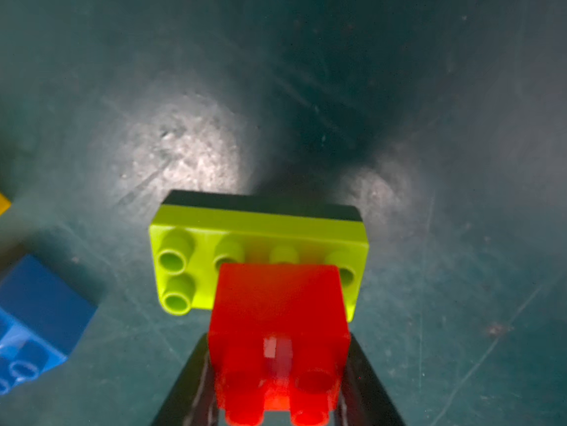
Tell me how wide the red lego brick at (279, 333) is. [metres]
It measures about 0.029 m.
